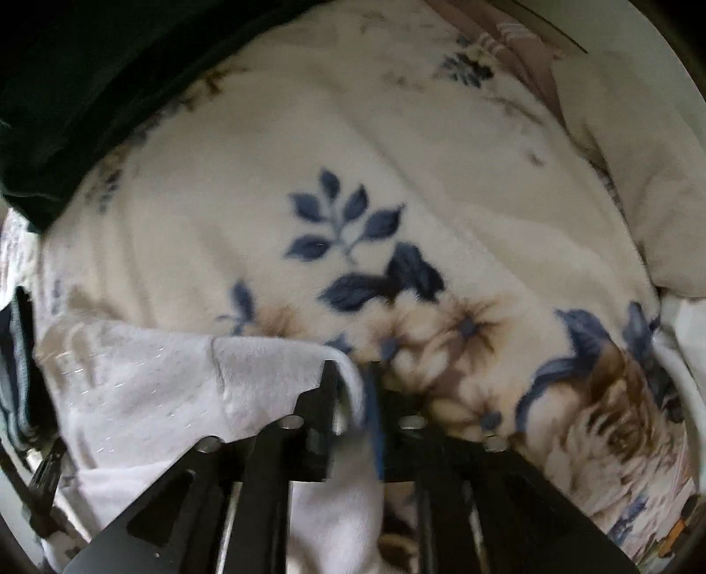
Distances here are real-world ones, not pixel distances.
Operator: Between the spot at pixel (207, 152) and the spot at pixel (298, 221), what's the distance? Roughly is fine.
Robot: around 10 centimetres
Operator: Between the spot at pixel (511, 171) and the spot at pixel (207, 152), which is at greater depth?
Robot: the spot at pixel (207, 152)
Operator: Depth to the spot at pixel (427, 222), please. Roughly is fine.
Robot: around 13 centimetres
